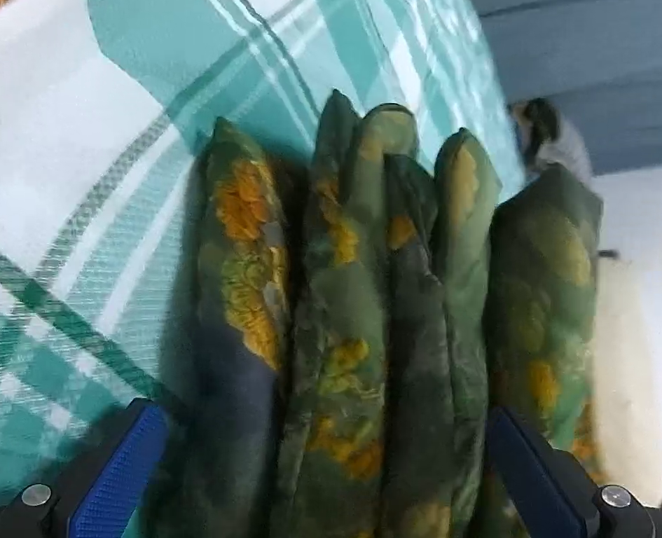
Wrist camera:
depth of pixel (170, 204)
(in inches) approx. 5.2 in
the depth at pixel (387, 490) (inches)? approx. 4.1 in
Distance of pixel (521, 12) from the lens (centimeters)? approx. 185.5 cm
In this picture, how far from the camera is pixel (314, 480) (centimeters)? approx. 10.3 cm
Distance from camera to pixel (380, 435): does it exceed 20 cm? no
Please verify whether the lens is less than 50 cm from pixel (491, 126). no
